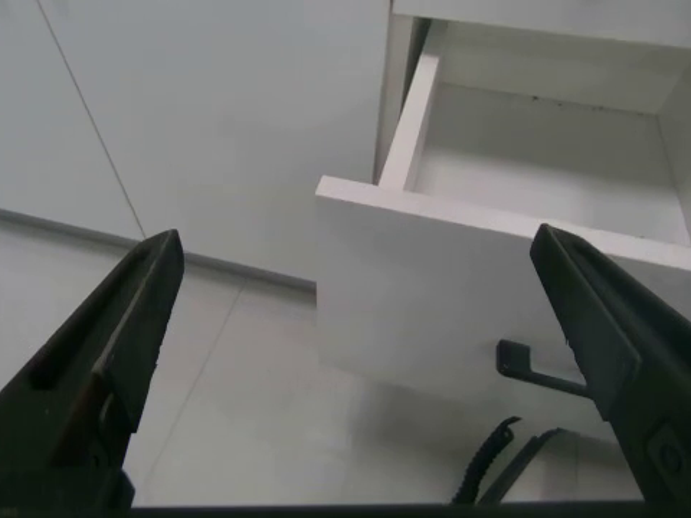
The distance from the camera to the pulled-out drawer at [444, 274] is 293 mm.
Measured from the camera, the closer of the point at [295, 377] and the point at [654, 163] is the point at [654, 163].
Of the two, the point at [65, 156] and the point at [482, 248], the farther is the point at [65, 156].
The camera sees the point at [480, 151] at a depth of 575 mm.
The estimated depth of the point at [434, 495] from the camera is 675 mm.
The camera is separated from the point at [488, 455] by 689 mm.
